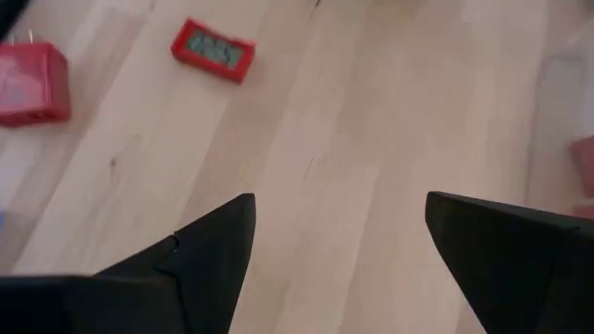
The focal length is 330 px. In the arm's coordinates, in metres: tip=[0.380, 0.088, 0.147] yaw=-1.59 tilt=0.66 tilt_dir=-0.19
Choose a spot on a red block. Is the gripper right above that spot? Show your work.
Red block: at (32, 88)
Where the gripper would land: (301, 231)
Gap right in the picture: about -0.199 m
Gap up in the picture: about 0.095 m
Picture right, in the arm's axes = (cos(yaw), sin(yaw)) = (cos(-1.59), sin(-1.59)) = (-0.019, -1.000)
Picture up, in the arm's axes = (-sin(yaw), cos(yaw)) = (1.000, -0.019)
Move = gap right * picture right + gap up * picture up = -0.199 * (-0.019, -1.000) + 0.095 * (1.000, -0.019) = (0.099, 0.197) m
Goal = tip + move = (0.380, 0.088) + (0.099, 0.197) = (0.479, 0.285) m
Length of the move = sqrt(0.099^2 + 0.197^2) = 0.220 m
Lined up (within 0.02 m)? 0.220 >= 0.02, so no
